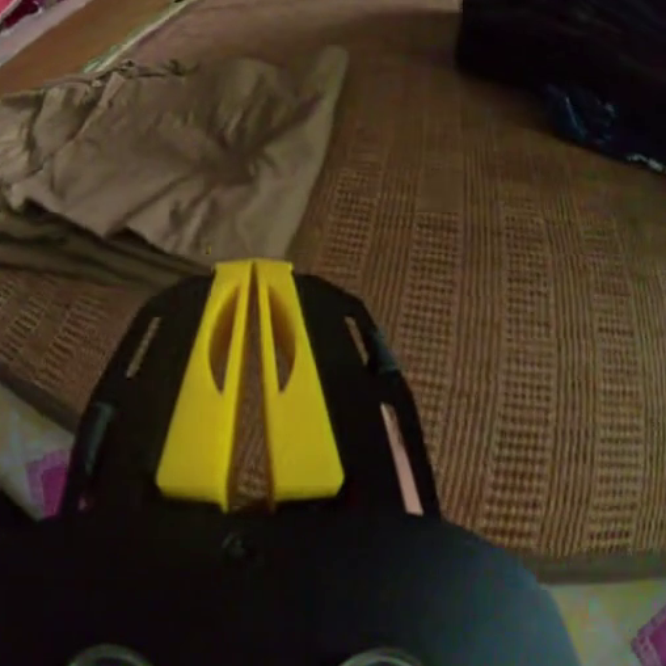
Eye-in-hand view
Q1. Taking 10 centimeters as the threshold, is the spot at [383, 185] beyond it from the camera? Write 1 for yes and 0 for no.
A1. 1

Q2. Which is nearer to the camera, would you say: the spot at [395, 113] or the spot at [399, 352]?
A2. spot at [399, 352]

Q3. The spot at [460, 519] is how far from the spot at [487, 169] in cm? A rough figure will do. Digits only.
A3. 31

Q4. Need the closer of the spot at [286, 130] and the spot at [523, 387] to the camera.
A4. spot at [523, 387]

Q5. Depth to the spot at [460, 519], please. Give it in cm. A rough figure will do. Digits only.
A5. 23

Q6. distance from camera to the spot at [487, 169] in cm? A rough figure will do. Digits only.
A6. 34

